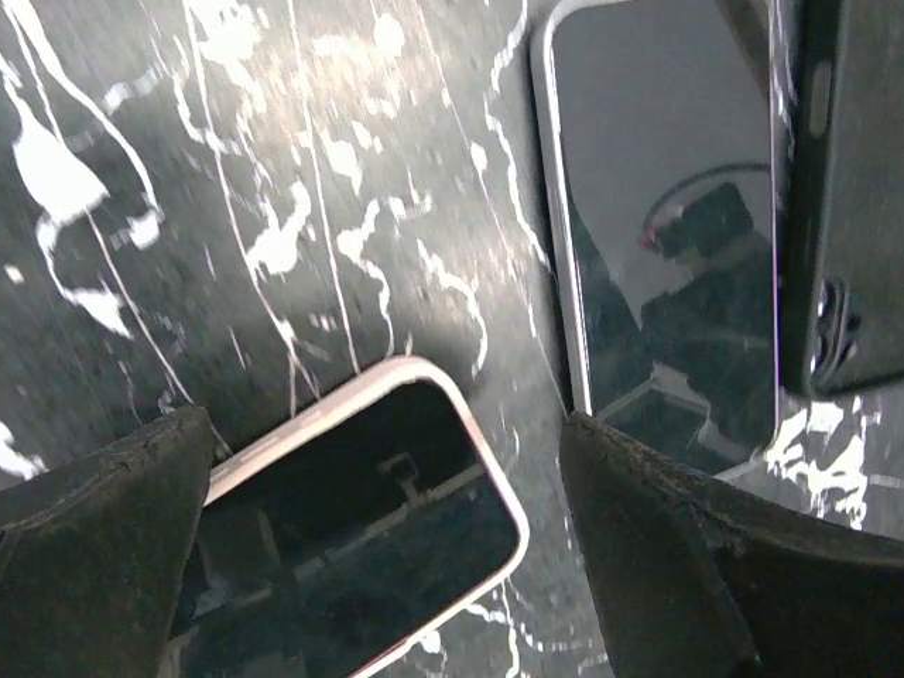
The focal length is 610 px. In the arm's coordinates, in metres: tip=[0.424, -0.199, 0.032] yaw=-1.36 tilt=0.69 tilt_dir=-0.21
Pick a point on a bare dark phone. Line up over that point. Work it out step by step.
Bare dark phone: at (651, 67)
Going straight down, the gripper lands at: (376, 409)
Error right in the picture ≈ 0.074 m
Error up in the picture ≈ 0.086 m
Picture right, in the arm's axes = (cos(yaw), sin(yaw)) = (cos(-1.36), sin(-1.36)) = (0.209, -0.978)
Picture up, in the arm's axes = (-sin(yaw), cos(yaw)) = (0.978, 0.209)
Move = error right × picture right + error up × picture up = 0.074 × (0.209, -0.978) + 0.086 × (0.978, 0.209) = (0.100, -0.054) m
Goal = tip + move = (0.424, -0.199) + (0.100, -0.054) = (0.524, -0.253) m
Distance to move = √(0.100² + (-0.054)²) = 0.114 m
Lined up already (within 0.02 m)? 0.114 ≥ 0.02, so no
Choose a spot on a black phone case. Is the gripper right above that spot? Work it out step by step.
Black phone case: at (896, 120)
Going straight down, the gripper lands at: (376, 409)
Error right in the picture ≈ 0.170 m
Error up in the picture ≈ 0.076 m
Picture right, in the arm's axes = (cos(yaw), sin(yaw)) = (cos(-1.36), sin(-1.36)) = (0.209, -0.978)
Picture up, in the arm's axes = (-sin(yaw), cos(yaw)) = (0.978, 0.209)
Move = error right × picture right + error up × picture up = 0.170 × (0.209, -0.978) + 0.076 × (0.978, 0.209) = (0.110, -0.150) m
Goal = tip + move = (0.424, -0.199) + (0.110, -0.150) = (0.534, -0.349) m
Distance to move = √(0.110² + (-0.150)²) = 0.186 m
Lined up (within 0.02 m)? 0.186 ≥ 0.02, so no
